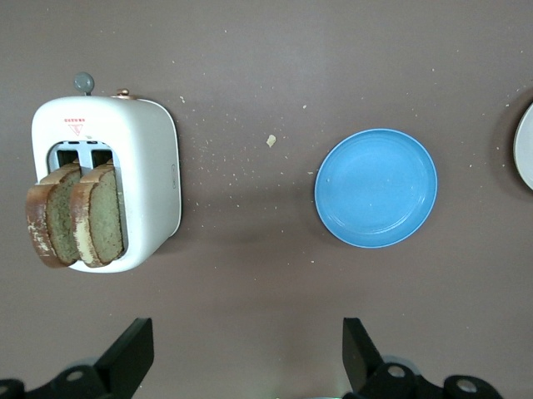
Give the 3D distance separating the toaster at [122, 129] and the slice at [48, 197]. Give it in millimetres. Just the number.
108
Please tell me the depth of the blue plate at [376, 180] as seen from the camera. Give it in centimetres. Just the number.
53.7
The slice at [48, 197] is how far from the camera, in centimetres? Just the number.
33.0
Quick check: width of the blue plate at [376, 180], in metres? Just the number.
0.197
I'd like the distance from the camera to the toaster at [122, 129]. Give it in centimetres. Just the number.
37.4
